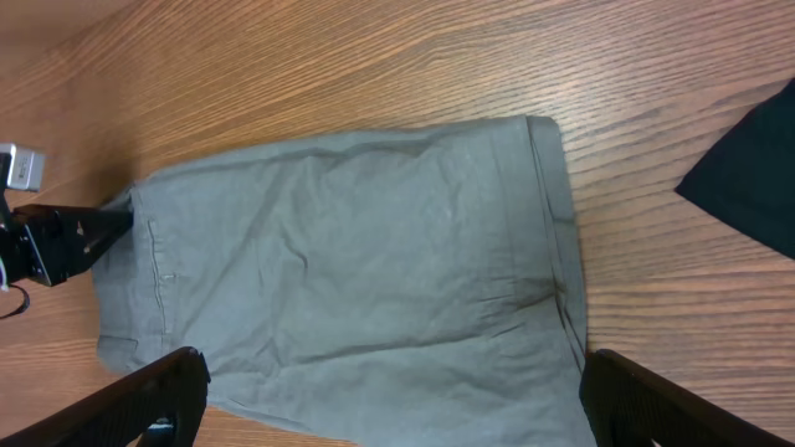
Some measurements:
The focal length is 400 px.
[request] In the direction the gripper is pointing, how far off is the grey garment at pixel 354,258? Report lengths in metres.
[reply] Measured along the approach axis, the fingertips are short of the grey garment at pixel 354,258 by 0.256 m.
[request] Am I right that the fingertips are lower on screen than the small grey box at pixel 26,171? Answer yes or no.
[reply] Yes.
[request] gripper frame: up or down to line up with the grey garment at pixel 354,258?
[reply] For pointing at the grey garment at pixel 354,258, the required vertical shift in gripper coordinates is down.
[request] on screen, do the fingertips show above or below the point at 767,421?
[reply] The fingertips appear above the point at 767,421 in the picture.
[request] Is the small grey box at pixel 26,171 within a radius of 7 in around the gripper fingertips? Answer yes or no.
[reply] no
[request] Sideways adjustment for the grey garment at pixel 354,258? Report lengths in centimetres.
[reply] With respect to the gripper tips, the lateral displacement of the grey garment at pixel 354,258 is 3.8 cm to the left.
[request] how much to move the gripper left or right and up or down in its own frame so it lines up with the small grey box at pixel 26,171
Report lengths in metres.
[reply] To line the gripper up with the small grey box at pixel 26,171 in its own frame, it should move 0.335 m to the left and 0.038 m down.
